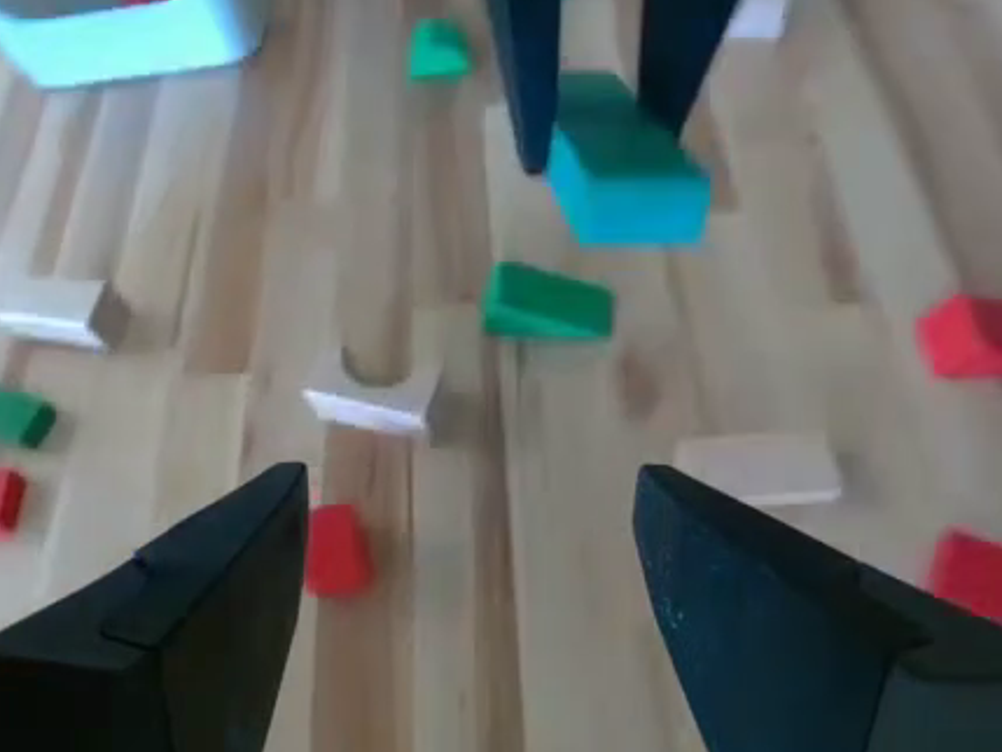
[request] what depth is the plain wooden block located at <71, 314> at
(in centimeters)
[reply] 40.5 centimeters.
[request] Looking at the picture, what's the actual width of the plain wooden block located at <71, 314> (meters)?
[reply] 0.035 meters.
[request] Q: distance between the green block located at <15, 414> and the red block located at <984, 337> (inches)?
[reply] 18.2 inches.
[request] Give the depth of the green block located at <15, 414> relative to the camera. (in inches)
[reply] 15.7 inches.
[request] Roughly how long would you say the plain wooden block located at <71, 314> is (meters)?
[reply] 0.069 meters.
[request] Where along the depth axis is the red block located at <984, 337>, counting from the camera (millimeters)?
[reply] 320 millimeters.
